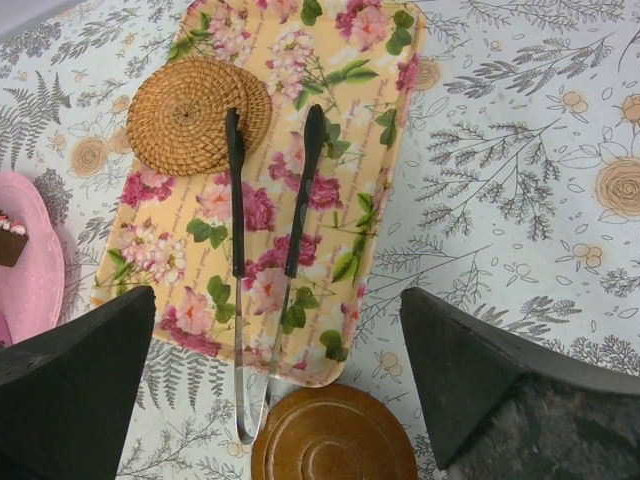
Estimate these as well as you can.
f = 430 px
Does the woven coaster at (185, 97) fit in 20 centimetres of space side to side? yes
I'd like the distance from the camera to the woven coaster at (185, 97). 0.36 metres
